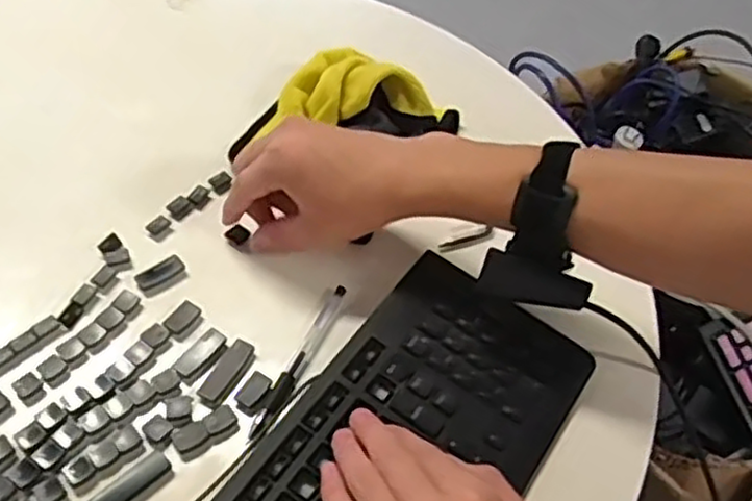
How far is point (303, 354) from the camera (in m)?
0.517
